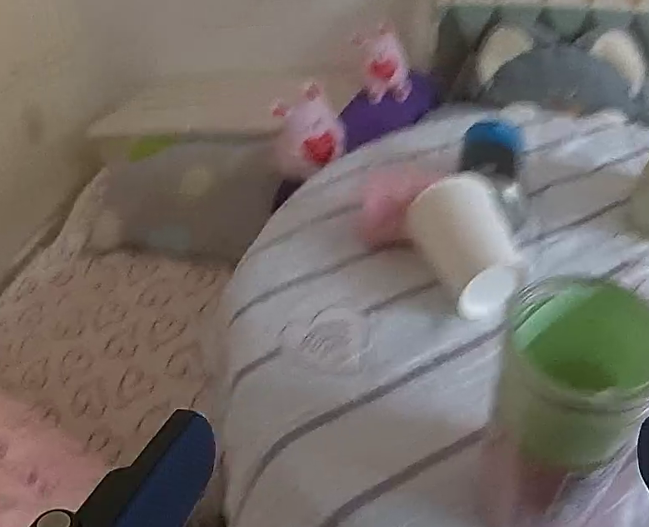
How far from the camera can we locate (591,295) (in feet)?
0.590

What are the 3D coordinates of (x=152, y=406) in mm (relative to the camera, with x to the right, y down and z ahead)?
(-316, 251, 865)

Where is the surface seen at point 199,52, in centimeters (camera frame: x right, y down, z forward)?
(-45.5, -71.9, 163.9)

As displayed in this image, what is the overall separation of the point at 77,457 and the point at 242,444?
44.5 cm

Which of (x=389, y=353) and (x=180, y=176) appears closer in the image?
(x=389, y=353)

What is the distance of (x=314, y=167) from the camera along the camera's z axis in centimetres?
77.4

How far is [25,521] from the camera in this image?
46.3 cm

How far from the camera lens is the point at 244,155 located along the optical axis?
45.88 inches

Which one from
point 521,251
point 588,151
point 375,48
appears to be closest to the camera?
point 521,251

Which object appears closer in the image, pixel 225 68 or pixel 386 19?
pixel 386 19

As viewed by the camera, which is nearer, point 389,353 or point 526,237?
point 389,353

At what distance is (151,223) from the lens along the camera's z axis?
1.201m

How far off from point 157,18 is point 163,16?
0.031m

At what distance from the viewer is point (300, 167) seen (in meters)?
0.777

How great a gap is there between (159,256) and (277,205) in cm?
48.5

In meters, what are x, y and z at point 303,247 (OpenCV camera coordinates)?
(-0.018, -0.013, 0.435)

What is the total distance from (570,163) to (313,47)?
118.2 cm

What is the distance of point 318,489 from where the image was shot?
0.273m

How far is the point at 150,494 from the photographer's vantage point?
86 millimetres

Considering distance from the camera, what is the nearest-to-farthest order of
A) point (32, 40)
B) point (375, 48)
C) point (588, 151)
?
1. point (588, 151)
2. point (375, 48)
3. point (32, 40)

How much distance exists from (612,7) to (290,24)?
3.058 ft

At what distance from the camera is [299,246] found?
1.431 ft

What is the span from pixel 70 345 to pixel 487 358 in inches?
38.84
